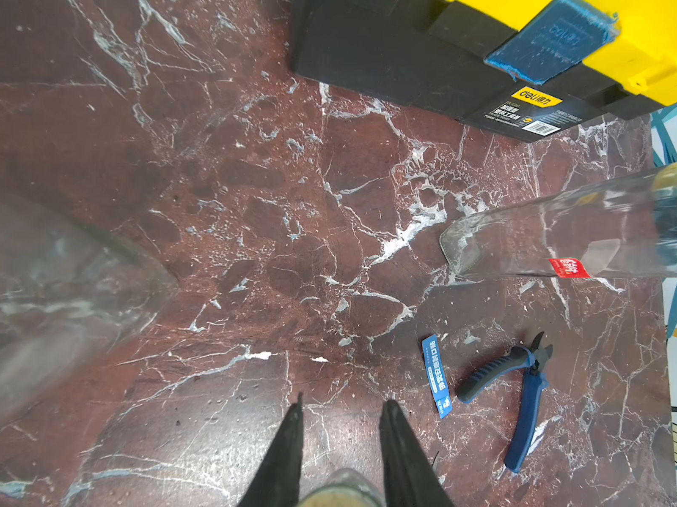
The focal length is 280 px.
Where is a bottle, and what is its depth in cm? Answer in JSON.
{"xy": [663, 220], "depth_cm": 16.2}
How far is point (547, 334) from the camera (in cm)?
37.9
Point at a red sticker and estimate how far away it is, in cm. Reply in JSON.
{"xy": [568, 266], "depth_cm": 21.1}
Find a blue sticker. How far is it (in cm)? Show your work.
Location: (435, 372)
Endpoints: (427, 338), (445, 416)
Size in pixels = sqrt((445 - 427)**2 + (416 - 338)**2) = 80 px
Physical size ~ 8.0 cm
Distance from the camera = focal length * physical size / size in pixels = 280 * 8.0 / 80 = 28.0 cm
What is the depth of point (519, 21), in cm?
18.3
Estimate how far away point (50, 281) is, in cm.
19.0
